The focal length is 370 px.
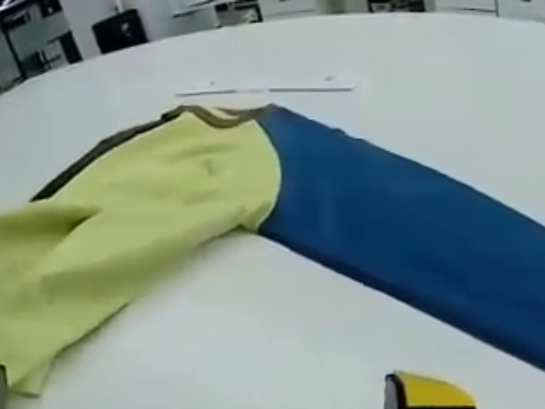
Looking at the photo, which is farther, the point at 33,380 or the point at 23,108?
the point at 23,108

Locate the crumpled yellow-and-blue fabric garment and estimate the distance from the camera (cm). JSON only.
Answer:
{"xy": [134, 226], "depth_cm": 25.9}

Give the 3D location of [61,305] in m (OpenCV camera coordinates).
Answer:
(-0.140, 0.071, 0.211)

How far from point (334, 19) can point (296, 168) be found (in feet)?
2.390

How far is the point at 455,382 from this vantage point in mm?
148

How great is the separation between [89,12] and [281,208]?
3.102m

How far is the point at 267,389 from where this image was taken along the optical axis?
0.165 meters

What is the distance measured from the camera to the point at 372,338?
0.179 metres

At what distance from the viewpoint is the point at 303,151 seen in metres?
0.338

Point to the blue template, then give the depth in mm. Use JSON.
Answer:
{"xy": [447, 243], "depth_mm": 219}

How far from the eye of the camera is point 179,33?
2663 millimetres

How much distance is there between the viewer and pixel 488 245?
20.9cm

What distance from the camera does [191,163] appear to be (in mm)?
357

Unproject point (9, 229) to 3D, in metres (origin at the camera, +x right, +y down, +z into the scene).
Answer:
(-0.204, 0.021, 0.232)

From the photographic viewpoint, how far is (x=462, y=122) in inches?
13.36

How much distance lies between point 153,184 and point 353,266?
199mm

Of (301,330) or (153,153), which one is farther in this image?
(153,153)

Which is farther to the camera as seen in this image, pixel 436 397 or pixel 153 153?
pixel 153 153

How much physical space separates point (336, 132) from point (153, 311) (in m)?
0.244
